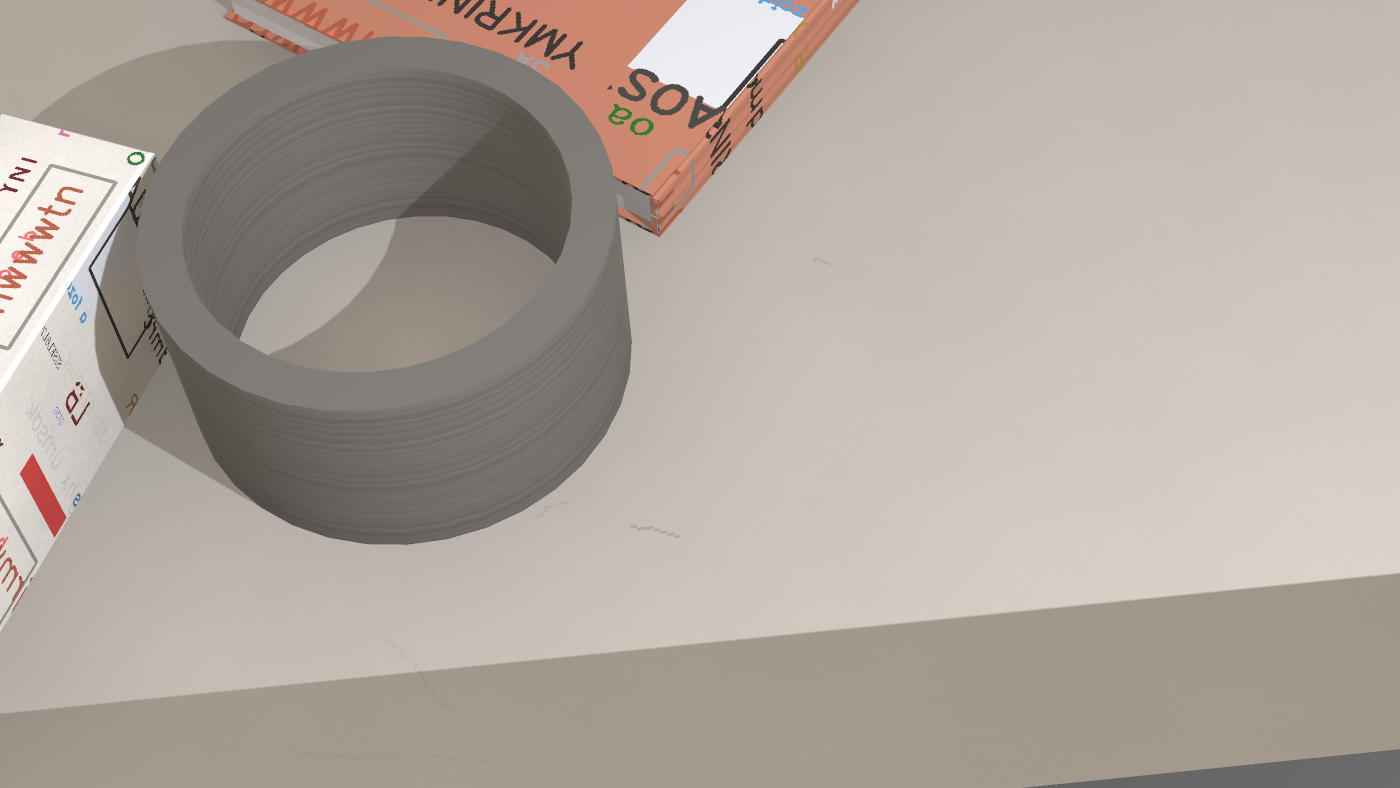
The spot at <25, 487> and the spot at <109, 135>: how much farther off is the second one?
A) 79 millimeters
B) 54 millimeters
C) 26 millimeters
D) 37 millimeters

A

In this picture, how far from the camera is the spot at <217, 683>?
A) 424 millimeters
B) 1981 millimeters
C) 916 millimeters
D) 4284 millimeters

A

From this vantage point, how far off is the spot at <723, 205>?
A) 835 millimeters
B) 486 millimeters
C) 165 millimeters
D) 283 millimeters

B

